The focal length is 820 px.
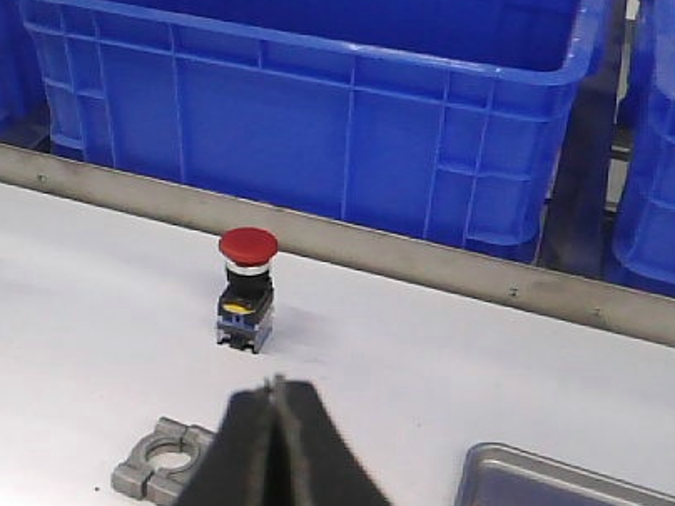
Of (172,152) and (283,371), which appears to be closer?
(283,371)

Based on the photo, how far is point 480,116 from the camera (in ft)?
1.808

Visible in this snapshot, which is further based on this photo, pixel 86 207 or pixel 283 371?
pixel 86 207

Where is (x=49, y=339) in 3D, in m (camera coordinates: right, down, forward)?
(-0.190, 0.058, 0.533)

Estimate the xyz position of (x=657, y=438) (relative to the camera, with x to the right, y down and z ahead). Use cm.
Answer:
(18.8, 10.9, 51.6)

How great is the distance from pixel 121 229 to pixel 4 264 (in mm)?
98

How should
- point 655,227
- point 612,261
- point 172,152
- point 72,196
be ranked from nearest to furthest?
point 655,227 < point 612,261 < point 172,152 < point 72,196

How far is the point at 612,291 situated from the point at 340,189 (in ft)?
0.665

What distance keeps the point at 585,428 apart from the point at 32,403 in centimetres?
33.1

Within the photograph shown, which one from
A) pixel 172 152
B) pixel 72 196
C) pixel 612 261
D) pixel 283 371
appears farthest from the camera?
pixel 72 196

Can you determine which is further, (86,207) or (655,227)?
(86,207)

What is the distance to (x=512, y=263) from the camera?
60.5 centimetres

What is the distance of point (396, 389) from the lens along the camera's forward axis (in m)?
0.527

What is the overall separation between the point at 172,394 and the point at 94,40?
0.280 m

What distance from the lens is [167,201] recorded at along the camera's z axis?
0.668 metres

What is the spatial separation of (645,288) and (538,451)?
168 millimetres

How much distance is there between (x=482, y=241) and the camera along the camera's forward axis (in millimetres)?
612

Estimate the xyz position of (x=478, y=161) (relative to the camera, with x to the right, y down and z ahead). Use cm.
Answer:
(9.6, -6.3, 57.3)

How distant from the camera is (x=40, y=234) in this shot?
0.640 metres

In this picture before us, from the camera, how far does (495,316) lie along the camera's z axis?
606 millimetres

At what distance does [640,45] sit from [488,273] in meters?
0.199

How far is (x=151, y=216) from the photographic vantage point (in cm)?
68.2

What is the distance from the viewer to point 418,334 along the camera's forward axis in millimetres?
578
